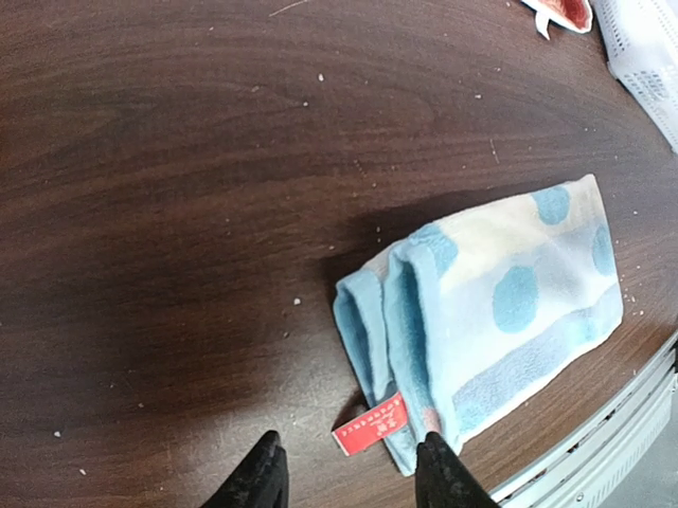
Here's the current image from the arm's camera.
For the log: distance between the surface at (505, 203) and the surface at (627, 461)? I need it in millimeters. Around 368 millimeters.
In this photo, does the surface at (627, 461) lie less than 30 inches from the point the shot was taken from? Yes.
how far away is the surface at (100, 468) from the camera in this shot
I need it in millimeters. Around 126 millimeters.
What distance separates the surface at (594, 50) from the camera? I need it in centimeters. Around 33.9 centimeters.
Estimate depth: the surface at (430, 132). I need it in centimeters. Around 21.1 centimeters.
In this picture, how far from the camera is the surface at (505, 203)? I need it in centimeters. Around 20.3 centimeters.
